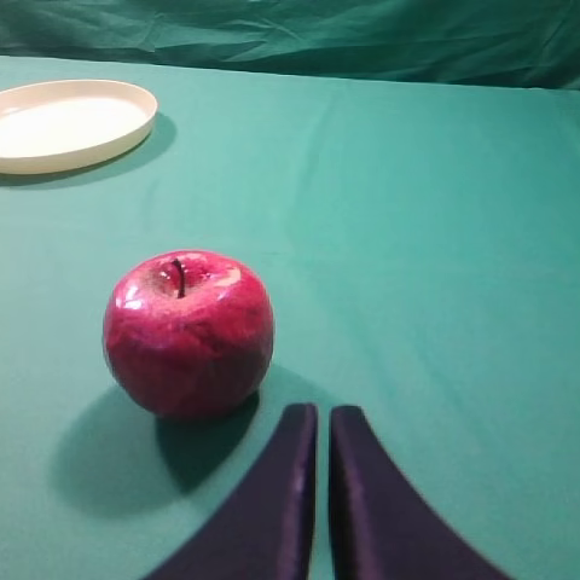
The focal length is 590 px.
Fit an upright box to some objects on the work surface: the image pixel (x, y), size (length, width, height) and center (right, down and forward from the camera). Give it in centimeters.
1. red apple: [187, 334]; [6.8, 6.1, 7.0]; [-4.3, 3.0, 28.5] cm

